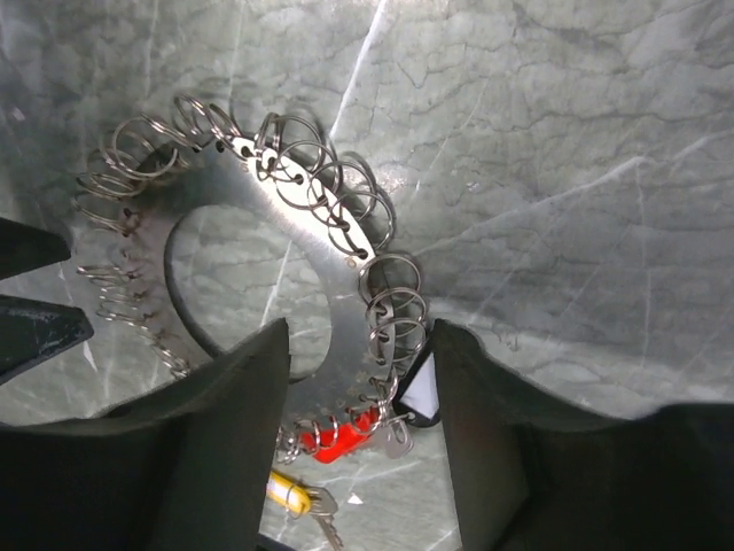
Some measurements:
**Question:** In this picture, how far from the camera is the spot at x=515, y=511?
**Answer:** 2.5 inches.

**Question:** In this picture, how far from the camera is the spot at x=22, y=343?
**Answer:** 6.4 inches.

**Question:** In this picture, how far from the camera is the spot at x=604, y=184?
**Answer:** 5.0 inches.

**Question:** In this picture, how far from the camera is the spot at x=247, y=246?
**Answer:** 7.3 inches.

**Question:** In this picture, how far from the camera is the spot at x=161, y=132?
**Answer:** 6.9 inches.

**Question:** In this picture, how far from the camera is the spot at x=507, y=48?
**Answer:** 4.8 inches.

